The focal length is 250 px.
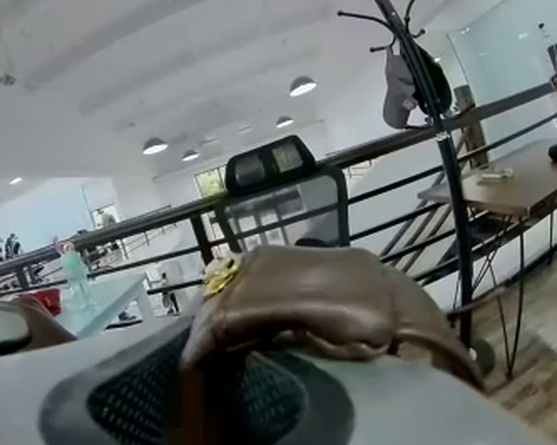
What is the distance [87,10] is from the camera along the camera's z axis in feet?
5.797

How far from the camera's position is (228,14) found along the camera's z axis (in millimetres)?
2997

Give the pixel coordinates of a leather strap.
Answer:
(189, 444)

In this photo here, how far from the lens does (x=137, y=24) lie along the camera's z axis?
2.460 m

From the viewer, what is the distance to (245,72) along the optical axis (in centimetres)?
433.1

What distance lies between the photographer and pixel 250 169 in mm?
980

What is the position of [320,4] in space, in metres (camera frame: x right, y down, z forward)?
(0.891, -3.378, 3.271)

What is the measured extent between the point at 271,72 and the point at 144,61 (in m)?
2.470

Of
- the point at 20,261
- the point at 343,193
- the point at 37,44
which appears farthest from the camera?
the point at 37,44

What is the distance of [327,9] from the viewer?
3.404 m

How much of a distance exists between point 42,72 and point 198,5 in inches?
99.90

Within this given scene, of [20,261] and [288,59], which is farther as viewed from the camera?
[288,59]

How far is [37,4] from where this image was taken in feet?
3.974

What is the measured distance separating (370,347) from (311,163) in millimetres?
865

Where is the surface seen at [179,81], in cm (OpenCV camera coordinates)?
(-170.7, -263.0, 393.6)

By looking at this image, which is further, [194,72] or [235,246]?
[194,72]

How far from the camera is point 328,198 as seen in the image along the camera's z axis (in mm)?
935

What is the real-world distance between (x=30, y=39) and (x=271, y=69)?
161.18 inches
